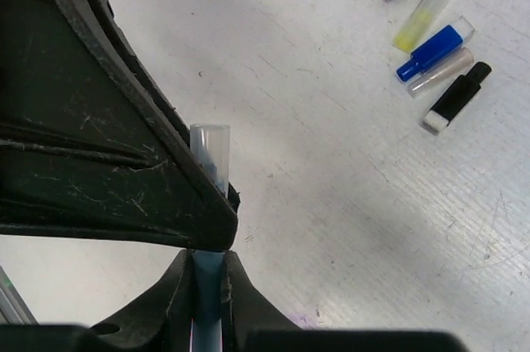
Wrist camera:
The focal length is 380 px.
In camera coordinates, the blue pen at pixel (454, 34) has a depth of 7.9in.
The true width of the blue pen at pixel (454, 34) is 0.5in.
